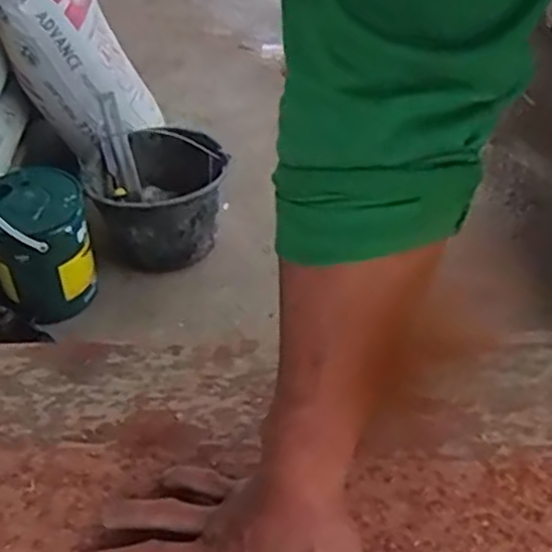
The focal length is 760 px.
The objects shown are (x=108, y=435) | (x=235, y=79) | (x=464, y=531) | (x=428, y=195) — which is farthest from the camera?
(x=235, y=79)

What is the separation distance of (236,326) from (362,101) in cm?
99.9

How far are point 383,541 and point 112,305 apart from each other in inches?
38.62

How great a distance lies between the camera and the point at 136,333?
131.4cm

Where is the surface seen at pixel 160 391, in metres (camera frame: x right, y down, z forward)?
(-0.083, 0.083, 0.542)

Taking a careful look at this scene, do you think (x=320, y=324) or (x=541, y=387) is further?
(x=541, y=387)

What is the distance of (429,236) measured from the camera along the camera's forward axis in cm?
34.4

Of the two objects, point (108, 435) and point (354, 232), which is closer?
point (354, 232)

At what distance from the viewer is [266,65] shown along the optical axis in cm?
200.6

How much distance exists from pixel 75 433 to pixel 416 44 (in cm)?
35.3

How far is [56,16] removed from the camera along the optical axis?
1.28m

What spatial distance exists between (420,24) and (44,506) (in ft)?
1.20

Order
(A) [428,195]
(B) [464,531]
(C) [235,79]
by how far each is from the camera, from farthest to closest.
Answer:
(C) [235,79], (B) [464,531], (A) [428,195]

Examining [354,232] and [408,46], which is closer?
[408,46]

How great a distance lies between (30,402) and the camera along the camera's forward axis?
535 millimetres

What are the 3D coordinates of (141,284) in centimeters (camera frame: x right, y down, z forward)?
(-25.2, 1.6, 140.3)

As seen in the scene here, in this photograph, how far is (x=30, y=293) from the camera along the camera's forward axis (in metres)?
1.23

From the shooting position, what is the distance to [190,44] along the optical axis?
6.562 feet

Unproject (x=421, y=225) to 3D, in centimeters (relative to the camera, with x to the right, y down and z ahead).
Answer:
(6.4, -2.3, 34.0)

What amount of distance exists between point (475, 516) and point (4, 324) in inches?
37.88

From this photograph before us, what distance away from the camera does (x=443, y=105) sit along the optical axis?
0.32 meters

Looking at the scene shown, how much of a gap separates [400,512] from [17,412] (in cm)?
26.9

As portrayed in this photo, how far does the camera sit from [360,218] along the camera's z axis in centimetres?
33.7
